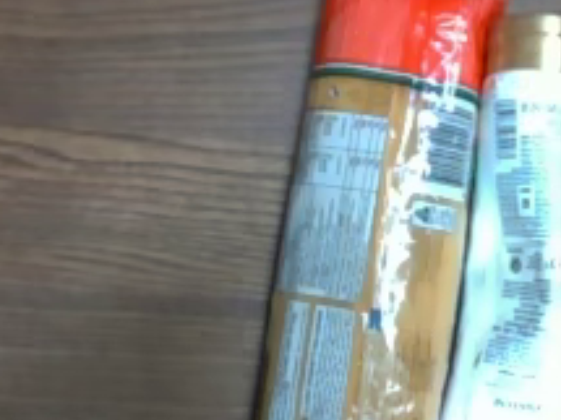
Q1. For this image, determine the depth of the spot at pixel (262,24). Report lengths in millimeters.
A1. 412 millimeters

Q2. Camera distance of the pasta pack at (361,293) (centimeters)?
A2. 36.2 centimeters

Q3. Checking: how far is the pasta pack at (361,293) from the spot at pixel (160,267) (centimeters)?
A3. 9.7 centimeters

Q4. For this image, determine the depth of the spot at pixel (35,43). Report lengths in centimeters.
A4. 41.4 centimeters

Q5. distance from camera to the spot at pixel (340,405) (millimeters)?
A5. 357 millimeters

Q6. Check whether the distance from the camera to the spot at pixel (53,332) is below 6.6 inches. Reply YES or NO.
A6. NO

